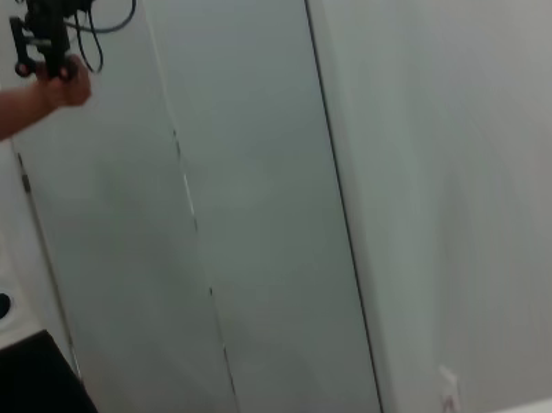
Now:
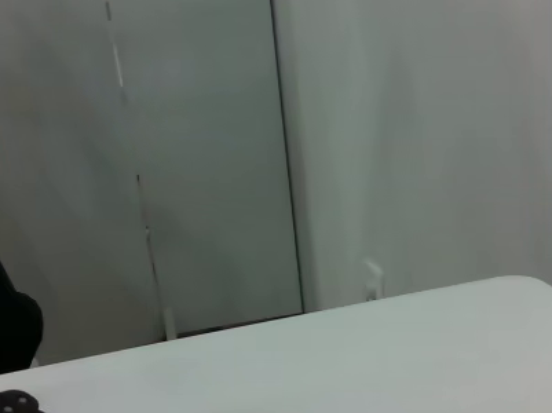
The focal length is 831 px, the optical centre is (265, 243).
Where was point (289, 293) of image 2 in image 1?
[366, 398]
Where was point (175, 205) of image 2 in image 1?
[249, 320]
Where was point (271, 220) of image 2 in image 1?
[344, 328]
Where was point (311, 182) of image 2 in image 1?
[379, 290]
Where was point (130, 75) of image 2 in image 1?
[199, 201]
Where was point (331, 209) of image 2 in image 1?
[400, 316]
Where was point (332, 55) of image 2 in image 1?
[387, 171]
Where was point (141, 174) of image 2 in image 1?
[214, 292]
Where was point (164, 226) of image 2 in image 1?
[240, 341]
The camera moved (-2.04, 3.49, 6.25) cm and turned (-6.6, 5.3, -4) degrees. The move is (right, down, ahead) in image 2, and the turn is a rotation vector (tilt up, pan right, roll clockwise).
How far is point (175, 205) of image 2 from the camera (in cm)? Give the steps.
Match in image 1: (249, 320)
Lens distortion: small
With the camera's turn undone = (249, 320) rotated by (6.6, -5.3, 4) degrees = (170, 220)
Parallax in y = 220 - 205 = 15 px
Pixels from centre = 220 - 243 = -23 px
Depth = (focal length · move down - pixels from centre · move ahead) / parallax = (831 · 3.49 - (-23) · 6.25) / 15 = (2900.19 - (-143.75)) / 15 = 3043.94 / 15 = 202.9 cm
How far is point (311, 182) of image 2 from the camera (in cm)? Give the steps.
Match in image 1: (379, 290)
Lens distortion: small
With the camera's turn undone = (379, 290) rotated by (6.6, -5.3, 4) degrees = (301, 199)
Parallax in y = 199 - 182 = 17 px
Pixels from centre = 199 - 243 = -44 px
Depth = (focal length · move down - pixels from centre · move ahead) / parallax = (831 · 3.49 - (-44) · 6.25) / 17 = (2900.19 - (-275)) / 17 = 3175.19 / 17 = 186.8 cm
